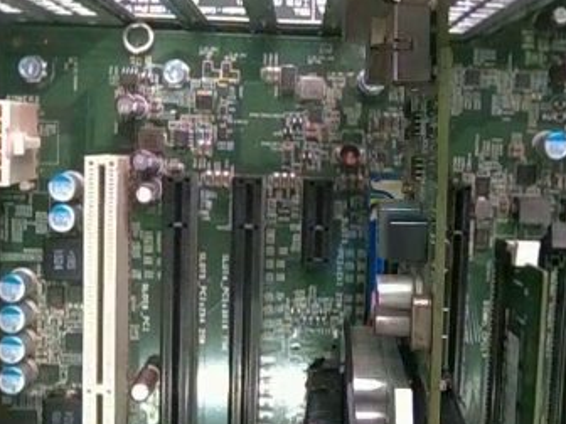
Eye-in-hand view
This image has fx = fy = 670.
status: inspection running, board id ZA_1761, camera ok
> Distance from camera to the surface at (541, 100): does it exceed 10 centimeters? Format: JSON
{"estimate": true}
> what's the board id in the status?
ZA_1761
> please estimate depth for the surface at (49, 182)
I need it in centimetres. Format: JSON
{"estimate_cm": 19.7}
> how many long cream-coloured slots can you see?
there is one long cream-coloured slot.
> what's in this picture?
it's a close-up of the inside of a computer, showing a green circuit board with expansion slots, small electronic parts and a card standing upright in it.
> how far away is the surface at (263, 22) from the green motherboard at (258, 110)
I need it in centimetres. Format: JSON
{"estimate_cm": 2.6}
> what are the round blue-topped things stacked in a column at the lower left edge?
capacitors
> What distance is the green motherboard at (258, 110) from the camera at? I need it in centimetres. Format: JSON
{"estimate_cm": 20.0}
